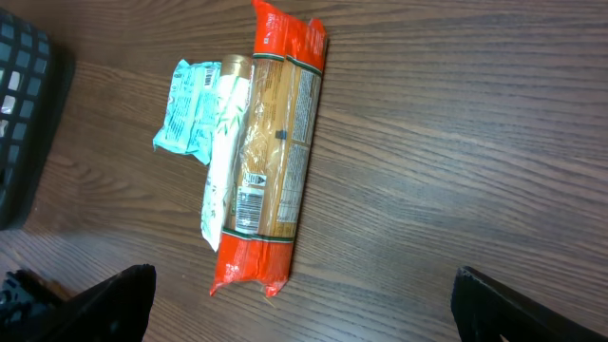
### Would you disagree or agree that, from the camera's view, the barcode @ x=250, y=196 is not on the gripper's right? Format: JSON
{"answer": "agree"}

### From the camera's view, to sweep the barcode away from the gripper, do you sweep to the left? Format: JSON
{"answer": "yes"}

